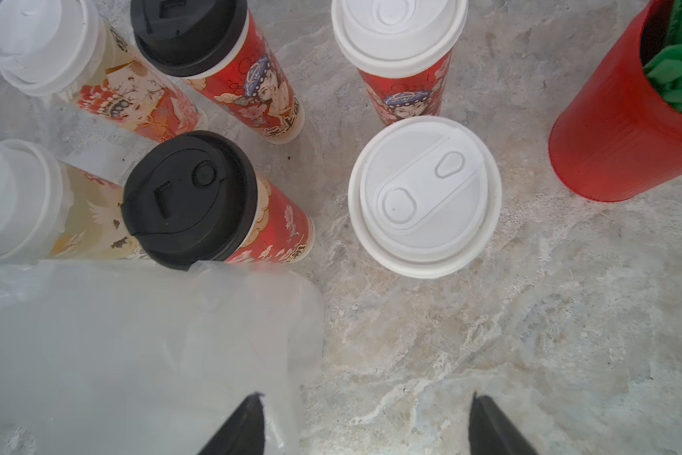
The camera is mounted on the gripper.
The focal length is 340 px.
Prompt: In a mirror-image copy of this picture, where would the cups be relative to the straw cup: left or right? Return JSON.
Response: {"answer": "right"}

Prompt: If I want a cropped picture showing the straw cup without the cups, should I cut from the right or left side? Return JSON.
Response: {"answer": "left"}

